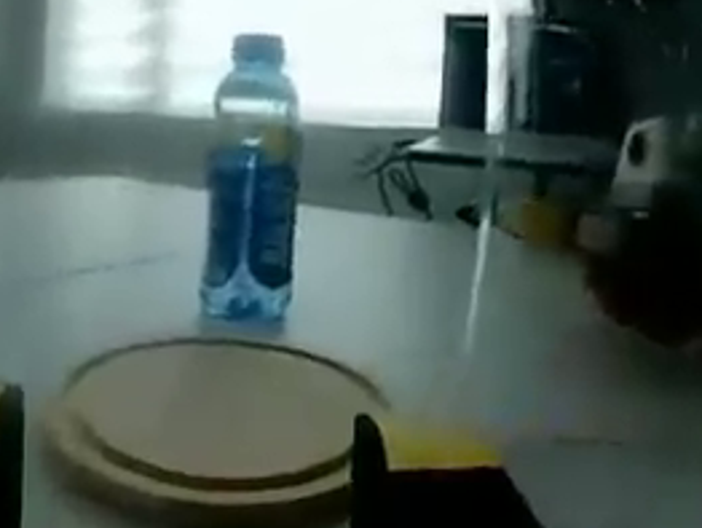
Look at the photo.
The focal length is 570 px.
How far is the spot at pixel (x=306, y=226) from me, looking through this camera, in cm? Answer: Roughly 86.4 cm
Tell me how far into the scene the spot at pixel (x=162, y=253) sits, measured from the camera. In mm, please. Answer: Roughly 599 mm
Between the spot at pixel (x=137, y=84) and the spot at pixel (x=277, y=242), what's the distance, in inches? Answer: Roughly 66.9 in
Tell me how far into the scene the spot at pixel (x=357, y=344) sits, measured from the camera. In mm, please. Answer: Roughly 405 mm
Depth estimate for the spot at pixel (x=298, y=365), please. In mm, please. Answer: Roughly 322 mm
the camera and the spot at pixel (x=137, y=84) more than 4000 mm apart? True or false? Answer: False
